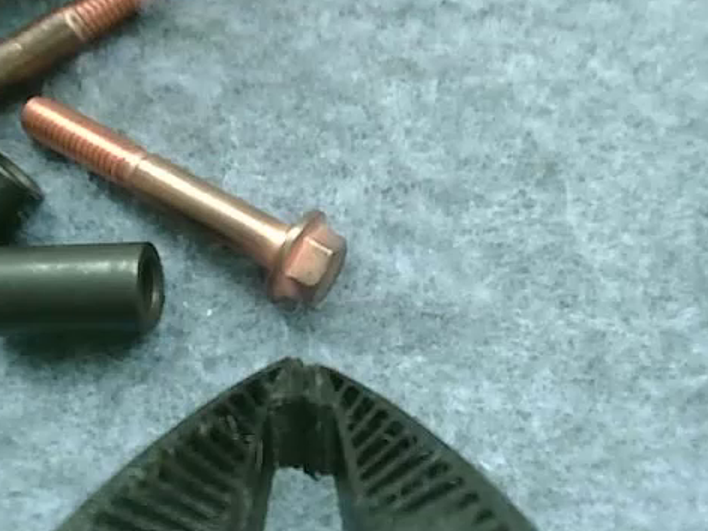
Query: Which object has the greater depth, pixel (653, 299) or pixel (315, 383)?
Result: pixel (653, 299)
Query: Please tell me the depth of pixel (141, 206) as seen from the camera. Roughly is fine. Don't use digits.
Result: fourteen centimetres
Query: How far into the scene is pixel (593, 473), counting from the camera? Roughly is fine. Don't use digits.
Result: fourteen centimetres
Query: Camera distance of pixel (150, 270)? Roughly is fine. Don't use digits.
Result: thirteen centimetres
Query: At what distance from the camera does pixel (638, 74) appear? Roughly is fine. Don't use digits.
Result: fifteen centimetres
